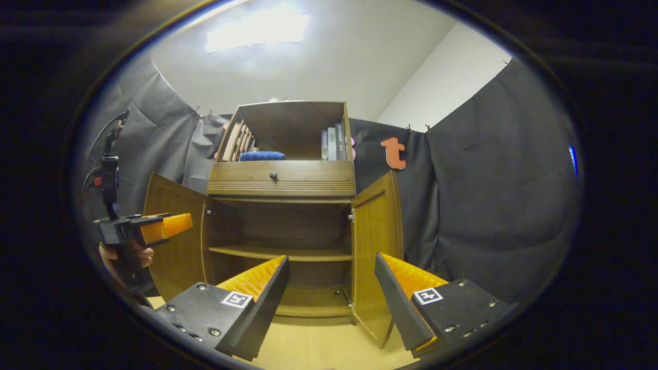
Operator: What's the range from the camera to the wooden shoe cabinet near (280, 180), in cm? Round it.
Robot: 57
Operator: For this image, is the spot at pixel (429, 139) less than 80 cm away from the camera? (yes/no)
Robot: No
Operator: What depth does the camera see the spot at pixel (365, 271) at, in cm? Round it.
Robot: 41
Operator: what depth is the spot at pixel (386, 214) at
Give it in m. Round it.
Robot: 0.31
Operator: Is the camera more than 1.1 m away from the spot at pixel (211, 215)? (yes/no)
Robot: No
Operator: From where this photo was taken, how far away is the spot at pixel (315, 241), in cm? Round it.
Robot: 89
